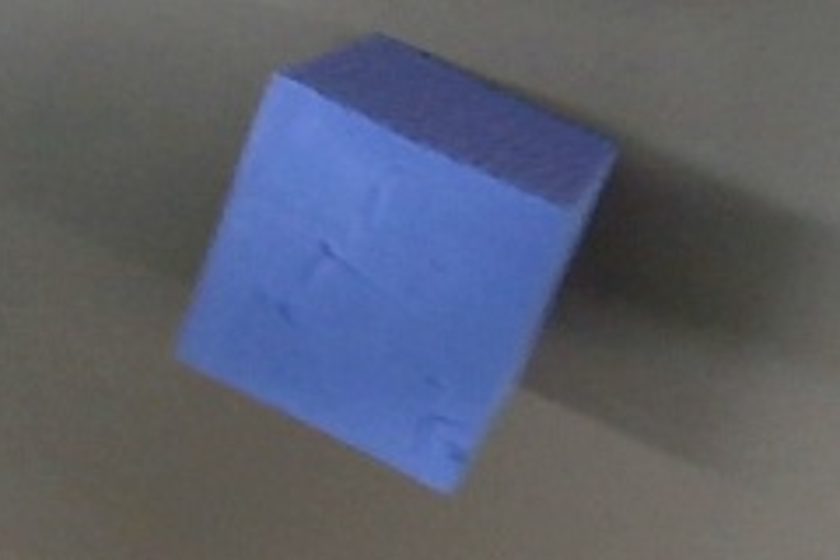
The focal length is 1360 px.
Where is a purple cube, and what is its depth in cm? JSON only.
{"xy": [404, 211], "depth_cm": 24.6}
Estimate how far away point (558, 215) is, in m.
0.241
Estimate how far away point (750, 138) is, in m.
0.285
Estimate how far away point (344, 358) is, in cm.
25.7
